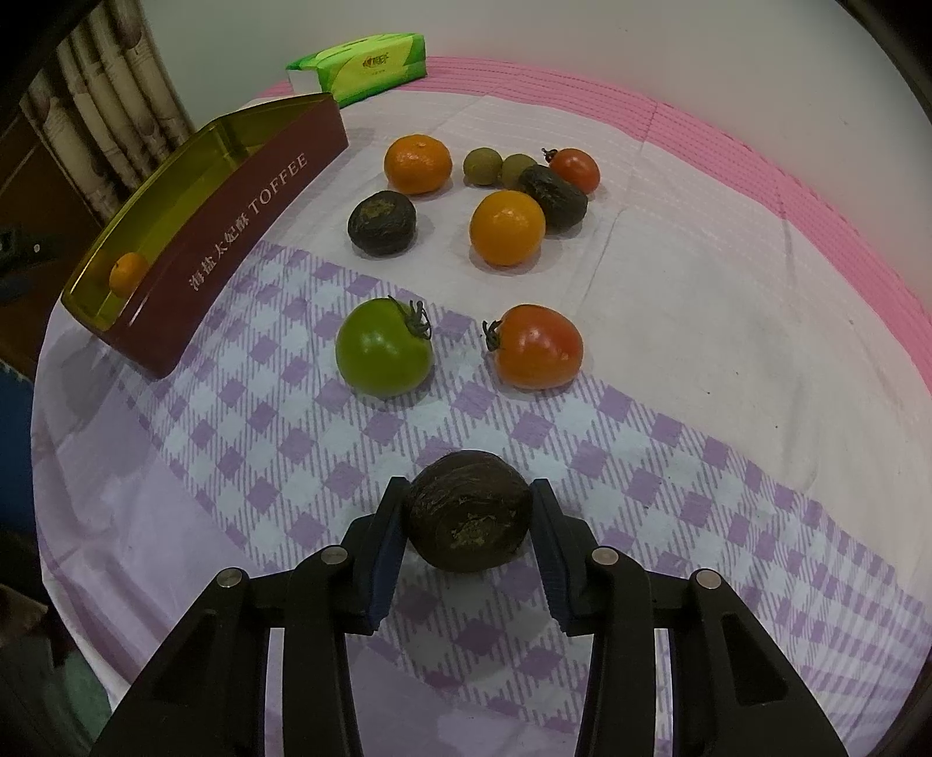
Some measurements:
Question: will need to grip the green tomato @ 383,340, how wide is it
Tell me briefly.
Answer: It's about 3.6 cm across.

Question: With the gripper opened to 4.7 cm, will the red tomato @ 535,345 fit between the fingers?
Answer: yes

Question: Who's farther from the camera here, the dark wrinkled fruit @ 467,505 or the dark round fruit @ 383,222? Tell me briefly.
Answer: Farther: the dark round fruit

